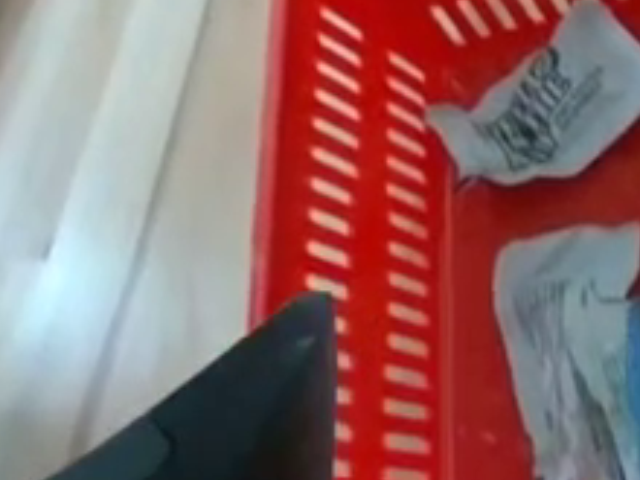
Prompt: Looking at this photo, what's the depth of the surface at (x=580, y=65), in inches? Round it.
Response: 8 inches

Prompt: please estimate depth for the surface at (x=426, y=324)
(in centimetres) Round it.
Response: 21 centimetres

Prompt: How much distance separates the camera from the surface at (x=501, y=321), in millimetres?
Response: 205 millimetres

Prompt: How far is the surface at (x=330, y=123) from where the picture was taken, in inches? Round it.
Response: 8 inches

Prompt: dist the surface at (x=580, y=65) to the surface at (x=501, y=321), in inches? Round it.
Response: 2 inches

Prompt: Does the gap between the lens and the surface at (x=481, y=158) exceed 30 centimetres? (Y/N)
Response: N

